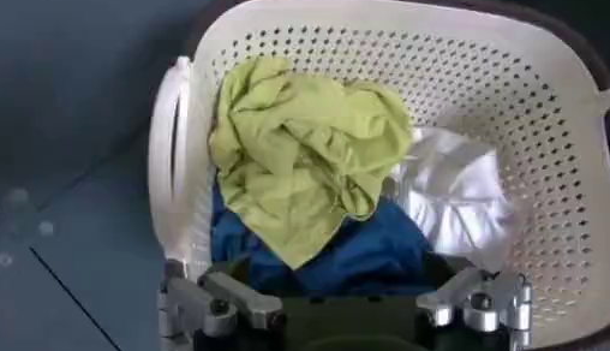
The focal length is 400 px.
please estimate depth for the white laundry basket at (538, 76)
a. 25.2 centimeters
b. 15.9 centimeters
c. 40.0 centimeters
c. 40.0 centimeters
please estimate depth for the surface at (581, 25)
a. 60.4 centimeters
b. 29.1 centimeters
a. 60.4 centimeters
please estimate depth for the surface at (64, 16)
a. 32.1 centimeters
b. 47.1 centimeters
b. 47.1 centimeters
please estimate depth for the green cloth at (298, 148)
a. 79.1 centimeters
b. 158.9 centimeters
c. 19.6 centimeters
d. 39.4 centimeters
d. 39.4 centimeters
please estimate depth for the surface at (552, 93)
a. 25.2 centimeters
b. 39.6 centimeters
b. 39.6 centimeters
